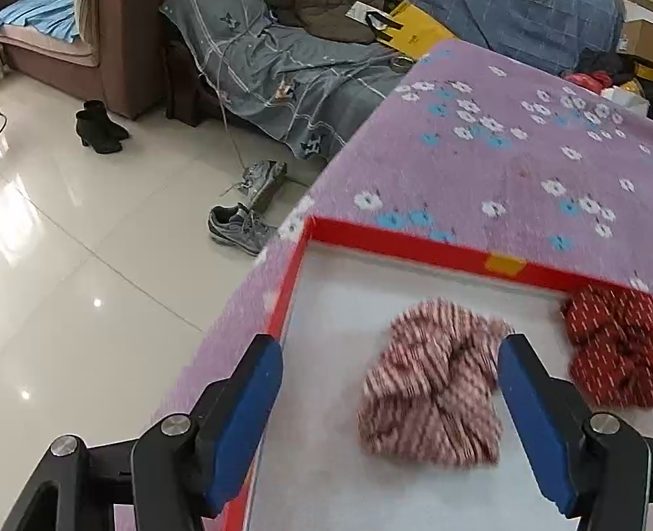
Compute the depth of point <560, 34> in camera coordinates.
about 114.3 cm
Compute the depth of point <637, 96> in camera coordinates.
about 84.9 cm
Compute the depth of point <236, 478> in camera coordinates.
about 8.0 cm
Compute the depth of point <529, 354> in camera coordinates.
about 9.6 cm
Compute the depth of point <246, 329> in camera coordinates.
about 23.0 cm
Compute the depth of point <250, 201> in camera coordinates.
about 129.1 cm
